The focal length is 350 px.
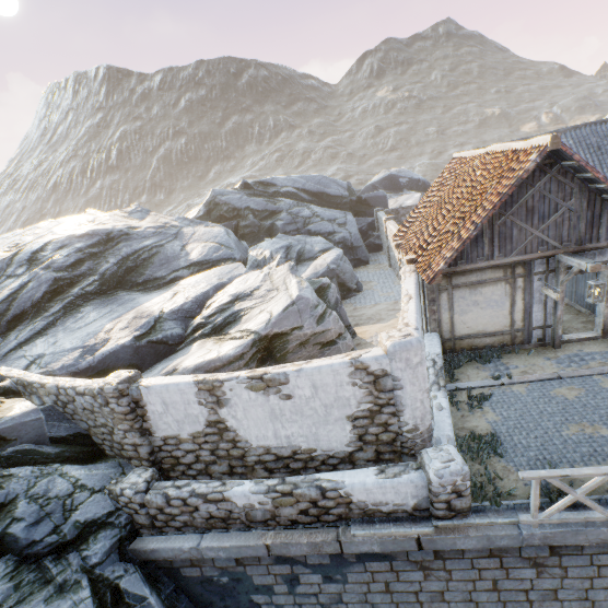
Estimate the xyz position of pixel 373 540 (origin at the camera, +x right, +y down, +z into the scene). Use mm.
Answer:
(1280, 4376, 6242)

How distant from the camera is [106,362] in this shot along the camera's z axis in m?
11.0

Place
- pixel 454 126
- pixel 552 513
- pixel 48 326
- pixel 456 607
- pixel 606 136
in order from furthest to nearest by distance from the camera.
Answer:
pixel 454 126
pixel 606 136
pixel 48 326
pixel 456 607
pixel 552 513

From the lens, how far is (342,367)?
21.5 ft

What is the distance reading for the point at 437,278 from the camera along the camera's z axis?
975cm

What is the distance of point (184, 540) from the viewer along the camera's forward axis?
22.9ft

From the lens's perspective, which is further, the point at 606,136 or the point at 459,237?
the point at 606,136

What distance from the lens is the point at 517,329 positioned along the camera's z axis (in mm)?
10909

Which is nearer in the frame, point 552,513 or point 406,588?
point 552,513

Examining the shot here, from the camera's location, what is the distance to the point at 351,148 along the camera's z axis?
76.4 m

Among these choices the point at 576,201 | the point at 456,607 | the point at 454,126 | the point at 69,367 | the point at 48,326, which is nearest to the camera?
the point at 456,607

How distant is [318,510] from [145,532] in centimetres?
388

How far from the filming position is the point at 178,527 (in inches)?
282

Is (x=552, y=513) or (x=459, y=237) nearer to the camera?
(x=552, y=513)

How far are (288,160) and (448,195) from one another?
69.6 m

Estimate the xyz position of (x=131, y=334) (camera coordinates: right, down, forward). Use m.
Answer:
(-5.68, 1.01, 11.47)

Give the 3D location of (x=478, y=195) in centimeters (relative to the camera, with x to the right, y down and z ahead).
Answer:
(505, -312, 1033)

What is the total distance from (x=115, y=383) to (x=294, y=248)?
15161mm

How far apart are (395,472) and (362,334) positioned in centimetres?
846

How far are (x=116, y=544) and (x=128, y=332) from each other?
6527 mm

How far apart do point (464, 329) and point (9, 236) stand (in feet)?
75.9

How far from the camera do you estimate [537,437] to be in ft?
25.1

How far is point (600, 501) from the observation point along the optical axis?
19.7ft
